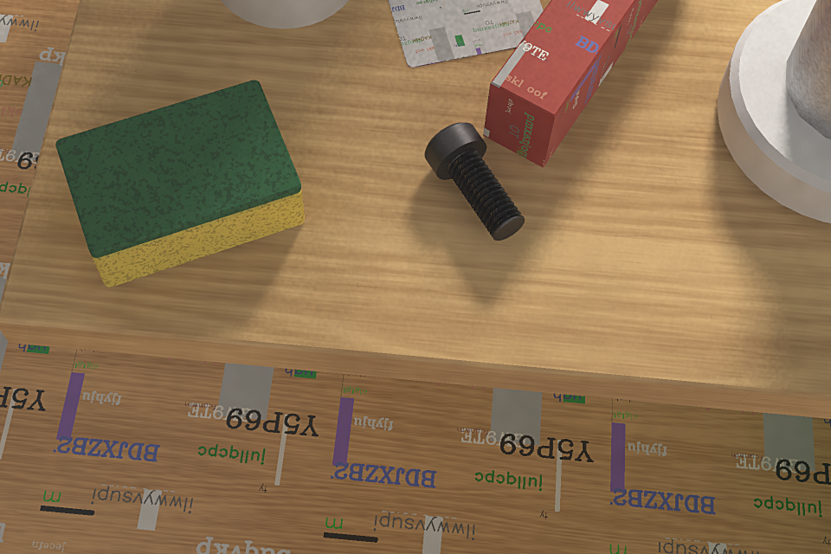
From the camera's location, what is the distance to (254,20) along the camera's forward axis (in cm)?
71.1

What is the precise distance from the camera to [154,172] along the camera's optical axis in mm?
623

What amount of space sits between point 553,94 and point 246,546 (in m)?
0.793

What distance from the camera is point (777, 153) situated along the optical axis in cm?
64.4

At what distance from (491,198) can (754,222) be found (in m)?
0.145

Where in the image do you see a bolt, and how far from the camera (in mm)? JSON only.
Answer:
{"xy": [473, 177], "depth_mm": 647}

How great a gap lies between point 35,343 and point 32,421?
73.8cm

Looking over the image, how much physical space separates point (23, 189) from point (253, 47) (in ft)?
2.794

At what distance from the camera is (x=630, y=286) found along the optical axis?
0.646 metres

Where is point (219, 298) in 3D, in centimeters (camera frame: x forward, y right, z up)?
(63.7, -10.0, -1.1)

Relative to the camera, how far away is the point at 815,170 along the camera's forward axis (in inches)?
25.18

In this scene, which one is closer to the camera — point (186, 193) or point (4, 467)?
point (186, 193)

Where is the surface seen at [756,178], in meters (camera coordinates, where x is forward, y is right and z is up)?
(0.667, 0.183, 0.053)

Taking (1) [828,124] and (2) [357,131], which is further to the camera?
(2) [357,131]

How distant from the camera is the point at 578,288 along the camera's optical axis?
2.116ft

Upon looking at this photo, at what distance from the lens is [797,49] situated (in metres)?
0.647

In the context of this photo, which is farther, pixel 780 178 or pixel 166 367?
pixel 166 367

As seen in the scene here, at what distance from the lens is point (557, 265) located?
651 millimetres
